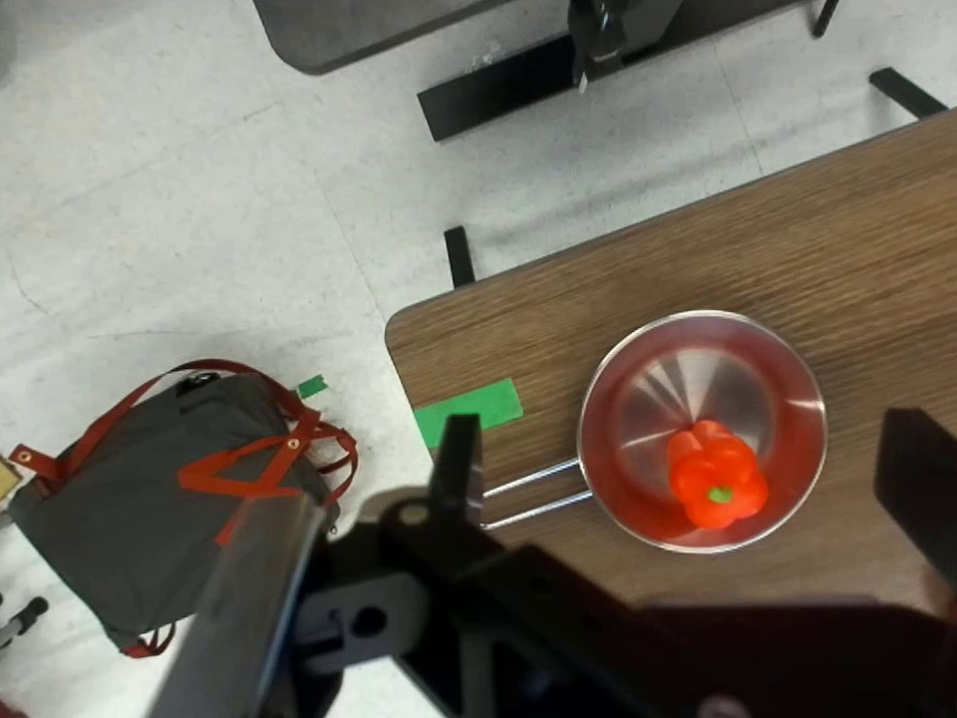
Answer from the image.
width (the pepper) (metres): 0.050
